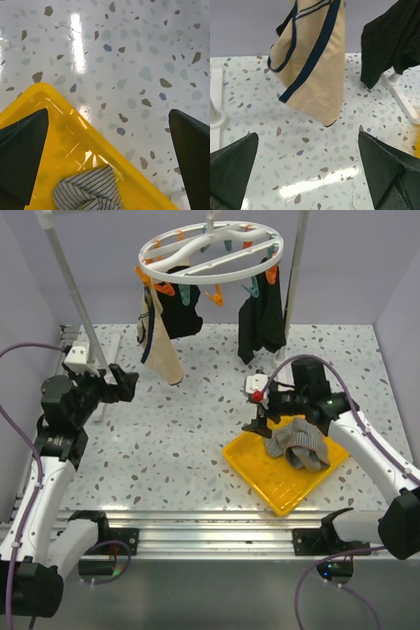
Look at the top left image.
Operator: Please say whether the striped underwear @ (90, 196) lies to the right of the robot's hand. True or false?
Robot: False
